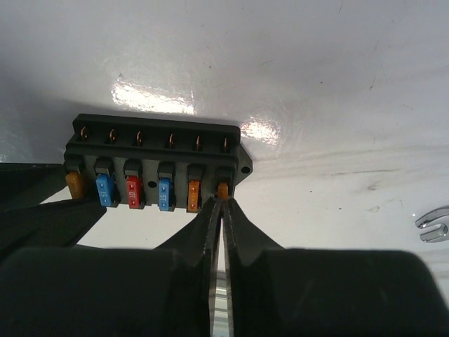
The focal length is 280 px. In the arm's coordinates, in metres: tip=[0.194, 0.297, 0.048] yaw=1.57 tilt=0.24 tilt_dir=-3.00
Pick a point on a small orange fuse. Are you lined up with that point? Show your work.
Small orange fuse: at (193, 185)
Going straight down, the gripper lands at: (216, 197)
Offset right in the picture ≈ -0.012 m
Offset up in the picture ≈ 0.008 m
Picture right, in the arm's axes = (cos(yaw), sin(yaw)) = (cos(1.57), sin(1.57)) = (0.001, 1.000)
Picture up, in the arm's axes = (-sin(yaw), cos(yaw)) = (-1.000, 0.001)
Move = offset right × picture right + offset up × picture up = -0.012 × (0.001, 1.000) + 0.008 × (-1.000, 0.001) = (-0.008, -0.012) m
Goal = tip + move = (0.194, 0.297) + (-0.008, -0.012) = (0.186, 0.285) m
Distance to move = √((-0.008)² + (-0.012)²) = 0.014 m
Lined up (within 0.02 m)? 0.014 < 0.02, so yes
